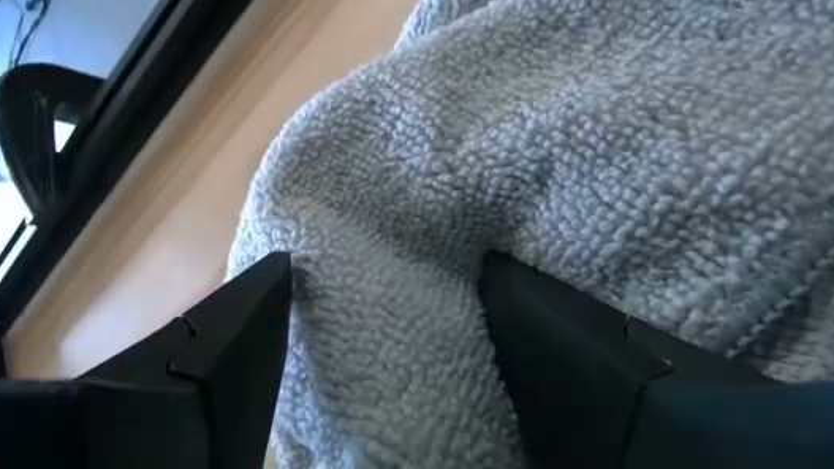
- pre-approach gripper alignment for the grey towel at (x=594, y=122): Right: 32 mm, up: 36 mm.
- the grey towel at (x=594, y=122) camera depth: 88 mm.
